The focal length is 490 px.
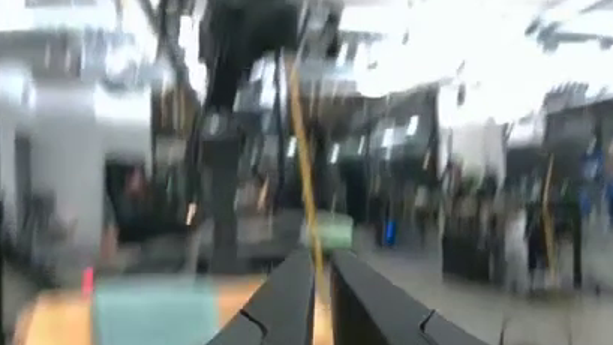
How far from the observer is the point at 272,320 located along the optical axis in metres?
0.071

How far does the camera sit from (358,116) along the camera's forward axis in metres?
4.656

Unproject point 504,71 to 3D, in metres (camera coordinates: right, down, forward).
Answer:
(1.858, -0.950, 4.677)

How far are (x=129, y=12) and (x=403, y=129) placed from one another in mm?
2613

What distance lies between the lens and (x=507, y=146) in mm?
4649

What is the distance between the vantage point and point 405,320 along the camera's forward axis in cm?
7.4

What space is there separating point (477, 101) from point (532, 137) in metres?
0.617

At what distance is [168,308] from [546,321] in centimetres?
403.9

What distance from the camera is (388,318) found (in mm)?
76

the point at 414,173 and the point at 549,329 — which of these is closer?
the point at 549,329

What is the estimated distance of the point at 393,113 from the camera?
4.657 meters

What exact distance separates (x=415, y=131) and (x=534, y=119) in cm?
111.3

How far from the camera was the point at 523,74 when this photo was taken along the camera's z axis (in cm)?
467.5

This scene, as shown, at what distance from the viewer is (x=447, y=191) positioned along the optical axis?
15.144ft

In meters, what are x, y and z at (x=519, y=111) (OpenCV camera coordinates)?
(1.996, -0.567, 4.665)

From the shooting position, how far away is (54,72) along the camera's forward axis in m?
3.392

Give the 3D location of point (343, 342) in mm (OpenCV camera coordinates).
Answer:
(7, 33, 93)

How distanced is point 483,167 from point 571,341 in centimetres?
170.9

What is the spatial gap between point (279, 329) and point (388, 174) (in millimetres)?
4641

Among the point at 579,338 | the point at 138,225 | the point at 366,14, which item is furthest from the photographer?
the point at 366,14

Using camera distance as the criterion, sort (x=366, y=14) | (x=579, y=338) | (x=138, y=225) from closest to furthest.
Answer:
1. (x=138, y=225)
2. (x=579, y=338)
3. (x=366, y=14)

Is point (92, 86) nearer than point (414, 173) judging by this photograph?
Yes

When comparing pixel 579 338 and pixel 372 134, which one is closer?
pixel 579 338
